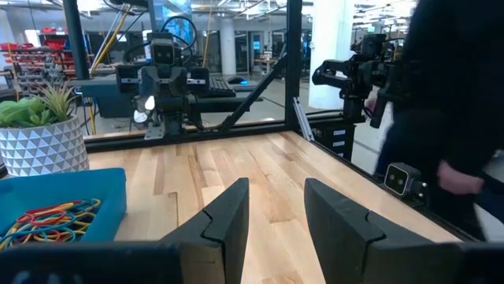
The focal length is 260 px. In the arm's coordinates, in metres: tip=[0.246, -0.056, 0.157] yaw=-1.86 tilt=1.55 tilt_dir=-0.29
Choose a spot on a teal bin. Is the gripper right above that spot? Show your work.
Teal bin: pixel (30, 192)
Going straight down, the gripper lands: below the image
Offset right in the image ≈ -0.310 m
Offset up in the image ≈ 0.194 m
Image right, in the arm's axes = (cos(yaw), sin(yaw)) = (cos(-1.86), sin(-1.86)) = (-0.285, -0.958)
Image up, in the arm's axes = (-sin(yaw), cos(yaw)) = (0.958, -0.285)
Move = offset right × image right + offset up × image up = -0.310 × (-0.285, -0.958) + 0.194 × (0.958, -0.285) = (0.274, 0.242) m
Goal = tip + move = (0.246, -0.056) + (0.274, 0.242) = (0.520, 0.186) m
Distance to move = √(0.274² + 0.242²) = 0.366 m
Lined up (within 0.02 m)? 0.366 ≥ 0.02, so no
